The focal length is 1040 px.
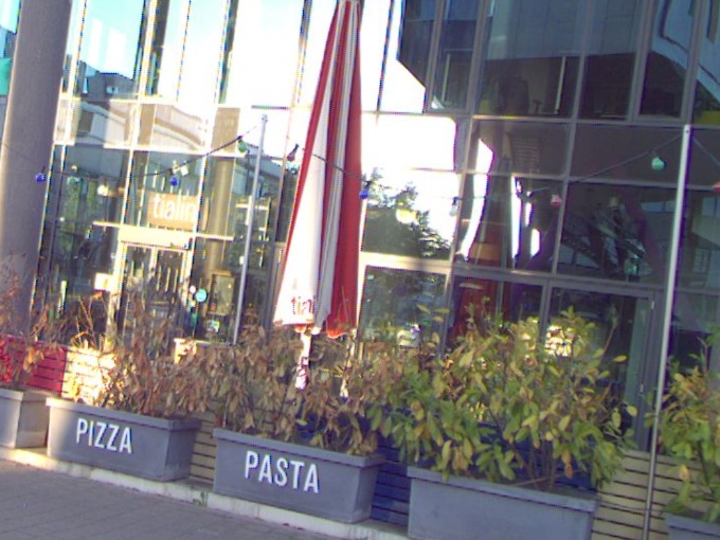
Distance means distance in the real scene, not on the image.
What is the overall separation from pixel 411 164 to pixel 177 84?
4117 mm

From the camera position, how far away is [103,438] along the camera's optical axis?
7065 millimetres

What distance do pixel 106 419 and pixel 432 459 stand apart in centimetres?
221

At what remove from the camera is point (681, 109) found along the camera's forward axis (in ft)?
48.3

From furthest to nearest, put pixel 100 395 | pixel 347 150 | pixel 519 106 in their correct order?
pixel 519 106 → pixel 347 150 → pixel 100 395

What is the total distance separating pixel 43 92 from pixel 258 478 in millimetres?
6381

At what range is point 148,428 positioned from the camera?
22.9 feet

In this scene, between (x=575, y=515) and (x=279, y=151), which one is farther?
(x=279, y=151)

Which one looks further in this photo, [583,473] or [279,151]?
[279,151]

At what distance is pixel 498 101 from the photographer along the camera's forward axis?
15632mm

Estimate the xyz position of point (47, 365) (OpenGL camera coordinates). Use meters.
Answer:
(-2.43, -0.72, -7.88)

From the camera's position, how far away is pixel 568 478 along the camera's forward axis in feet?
21.5

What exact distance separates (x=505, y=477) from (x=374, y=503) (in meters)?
0.88

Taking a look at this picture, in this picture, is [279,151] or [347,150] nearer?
[347,150]

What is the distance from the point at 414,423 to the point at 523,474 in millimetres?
867

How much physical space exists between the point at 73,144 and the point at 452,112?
6.32 m

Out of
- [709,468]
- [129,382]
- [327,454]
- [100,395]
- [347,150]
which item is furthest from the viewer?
[347,150]

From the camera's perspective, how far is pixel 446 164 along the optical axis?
15.6 m

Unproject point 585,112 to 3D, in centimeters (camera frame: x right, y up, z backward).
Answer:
(287, 202, -1512)

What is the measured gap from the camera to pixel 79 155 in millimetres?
18213

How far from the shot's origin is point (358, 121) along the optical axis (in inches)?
432

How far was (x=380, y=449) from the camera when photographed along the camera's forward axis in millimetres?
6990

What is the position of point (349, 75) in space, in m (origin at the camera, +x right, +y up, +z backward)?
(-0.15, 1.90, -10.94)
